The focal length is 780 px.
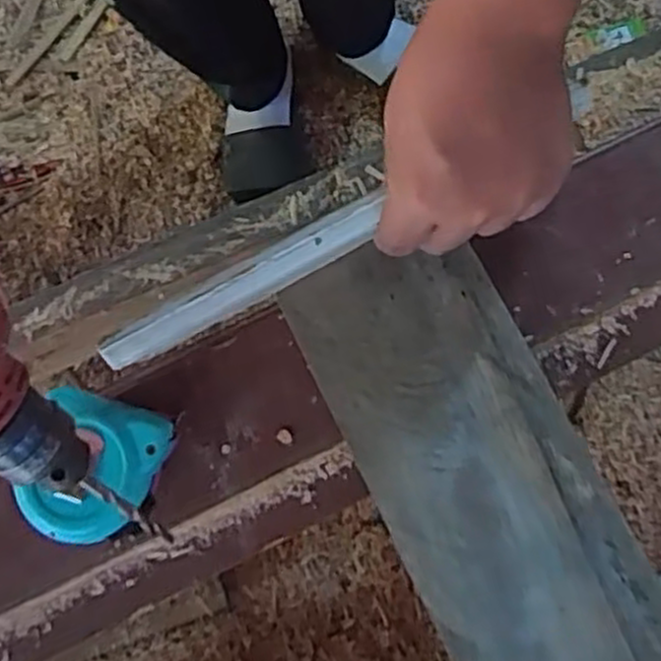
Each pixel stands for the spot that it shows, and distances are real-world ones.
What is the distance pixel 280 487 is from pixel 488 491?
0.123 metres

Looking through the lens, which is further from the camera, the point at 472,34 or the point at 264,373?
the point at 264,373

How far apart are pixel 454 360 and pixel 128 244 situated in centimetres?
78.1

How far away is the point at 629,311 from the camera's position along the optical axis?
1.581ft

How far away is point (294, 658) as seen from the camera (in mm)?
913

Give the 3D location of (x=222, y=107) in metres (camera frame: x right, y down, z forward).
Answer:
(-0.160, -0.330, 1.123)

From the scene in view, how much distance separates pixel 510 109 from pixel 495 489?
8.68 inches

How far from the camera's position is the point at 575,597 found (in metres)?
0.452

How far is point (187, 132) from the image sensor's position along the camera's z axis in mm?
1134

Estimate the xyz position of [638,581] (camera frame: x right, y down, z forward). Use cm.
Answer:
(16.6, 13.0, 45.0)

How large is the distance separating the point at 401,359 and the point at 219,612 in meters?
0.583

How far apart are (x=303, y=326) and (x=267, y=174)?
655 millimetres

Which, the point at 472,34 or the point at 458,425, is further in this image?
the point at 458,425

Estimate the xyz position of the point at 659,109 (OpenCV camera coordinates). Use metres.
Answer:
(0.232, -0.155, 0.526)

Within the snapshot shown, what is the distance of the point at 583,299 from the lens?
1.576 ft

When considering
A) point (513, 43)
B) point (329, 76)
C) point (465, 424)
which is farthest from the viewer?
point (329, 76)

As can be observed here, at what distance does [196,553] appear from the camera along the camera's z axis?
497mm

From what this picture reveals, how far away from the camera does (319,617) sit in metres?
0.936

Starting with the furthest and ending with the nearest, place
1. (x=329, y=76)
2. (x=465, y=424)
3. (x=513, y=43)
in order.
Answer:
(x=329, y=76)
(x=465, y=424)
(x=513, y=43)

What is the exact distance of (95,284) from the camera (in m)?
0.543

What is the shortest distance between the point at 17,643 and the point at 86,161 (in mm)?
788

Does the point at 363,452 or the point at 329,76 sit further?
the point at 329,76

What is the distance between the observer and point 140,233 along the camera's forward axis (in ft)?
3.742
